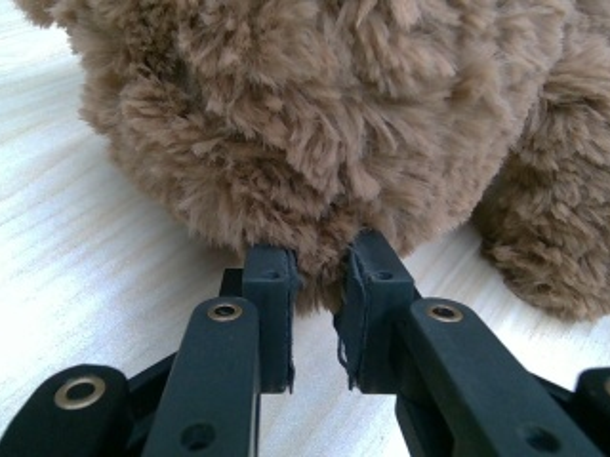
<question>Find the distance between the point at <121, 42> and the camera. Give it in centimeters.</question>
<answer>~8.2cm</answer>
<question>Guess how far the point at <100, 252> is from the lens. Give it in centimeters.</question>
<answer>~13.7cm</answer>
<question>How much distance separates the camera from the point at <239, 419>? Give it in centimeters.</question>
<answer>~5.0cm</answer>
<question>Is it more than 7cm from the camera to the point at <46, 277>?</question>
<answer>Yes</answer>
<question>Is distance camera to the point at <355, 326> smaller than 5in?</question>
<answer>Yes</answer>
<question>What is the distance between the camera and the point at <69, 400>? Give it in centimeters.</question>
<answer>~5.3cm</answer>
